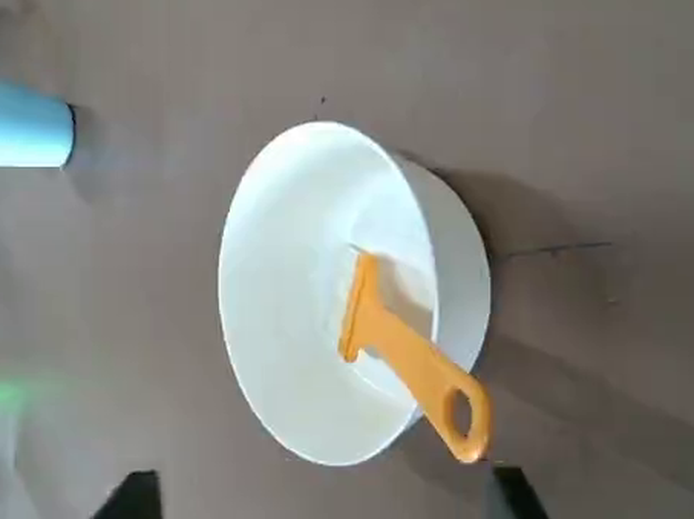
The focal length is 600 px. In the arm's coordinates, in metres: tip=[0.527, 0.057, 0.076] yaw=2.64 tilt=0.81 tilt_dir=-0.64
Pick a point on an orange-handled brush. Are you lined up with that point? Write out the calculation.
Orange-handled brush: at (403, 352)
Going straight down, the gripper lands at: (495, 419)
Error right in the picture ≈ -0.002 m
Error up in the picture ≈ 0.029 m
Picture right, in the arm's axes = (cos(yaw), sin(yaw)) = (cos(2.64), sin(2.64)) = (-0.877, 0.481)
Picture up, in the arm's axes = (-sin(yaw), cos(yaw)) = (-0.481, -0.877)
Move = error right × picture right + error up × picture up = -0.002 × (-0.877, 0.481) + 0.029 × (-0.481, -0.877) = (-0.012, -0.026) m
Goal = tip + move = (0.527, 0.057) + (-0.012, -0.026) = (0.515, 0.031) m
Distance to move = √((-0.012)² + (-0.026)²) = 0.029 m
Lined up (within 0.02 m)? 0.029 ≥ 0.02, so no
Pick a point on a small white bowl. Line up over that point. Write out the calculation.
Small white bowl: at (287, 265)
Going straight down, the gripper lands at: (495, 419)
Error right in the picture ≈ -0.088 m
Error up in the picture ≈ 0.054 m
Picture right, in the arm's axes = (cos(yaw), sin(yaw)) = (cos(2.64), sin(2.64)) = (-0.877, 0.481)
Picture up, in the arm's axes = (-sin(yaw), cos(yaw)) = (-0.481, -0.877)
Move = error right × picture right + error up × picture up = -0.088 × (-0.877, 0.481) + 0.054 × (-0.481, -0.877) = (0.051, -0.090) m
Goal = tip + move = (0.527, 0.057) + (0.051, -0.090) = (0.578, -0.033) m
Distance to move = √(0.051² + (-0.090)²) = 0.103 m
Lined up to begin with (within 0.02 m)? 0.103 ≥ 0.02, so no
